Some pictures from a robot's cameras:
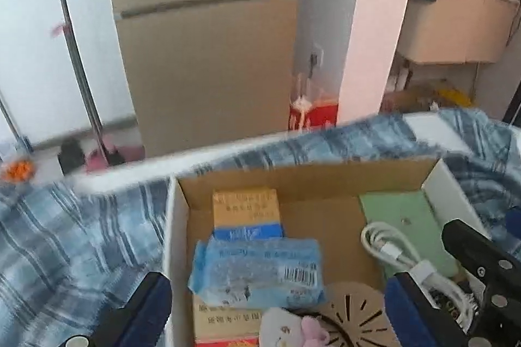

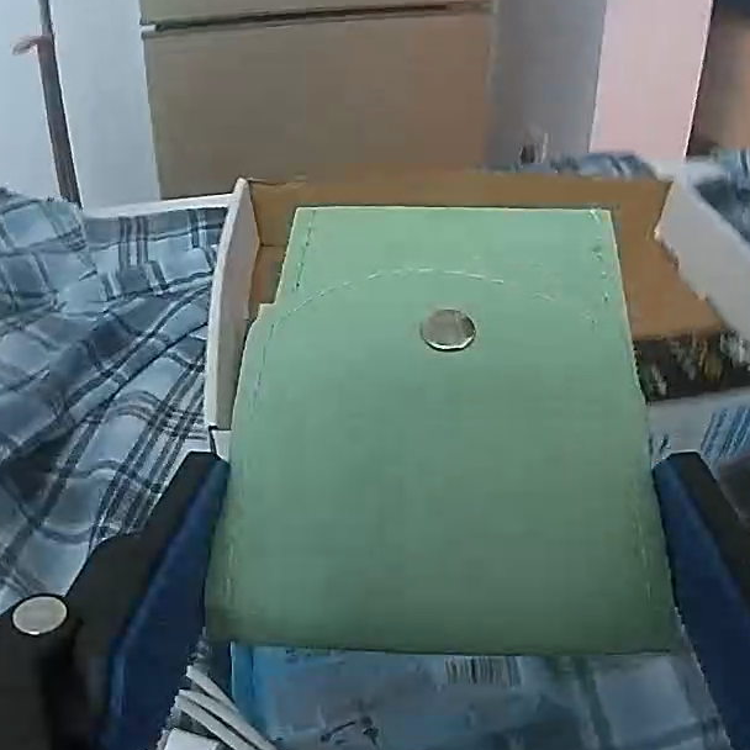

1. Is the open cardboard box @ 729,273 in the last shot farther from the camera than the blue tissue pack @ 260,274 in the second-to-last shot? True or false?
True.
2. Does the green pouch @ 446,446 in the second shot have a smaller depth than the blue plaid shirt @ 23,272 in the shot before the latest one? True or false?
True.
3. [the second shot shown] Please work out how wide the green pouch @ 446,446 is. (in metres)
0.07 m.
